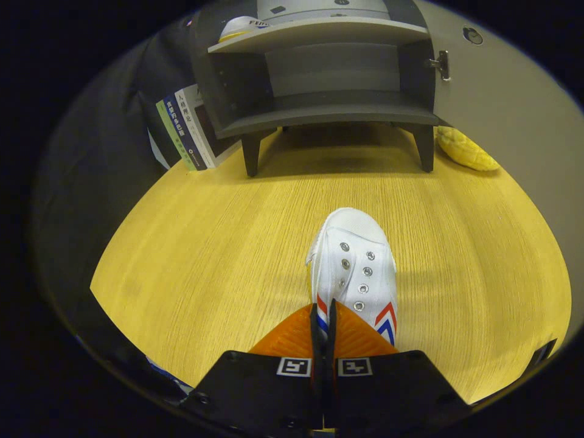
The surface at (485,139) lies at roughly 4.4 inches from the camera.
The surface at (395,158) is at a depth of 12.4 inches.
Of the surface at (356,118) and the surface at (335,125), the one sitting further away is the surface at (335,125).
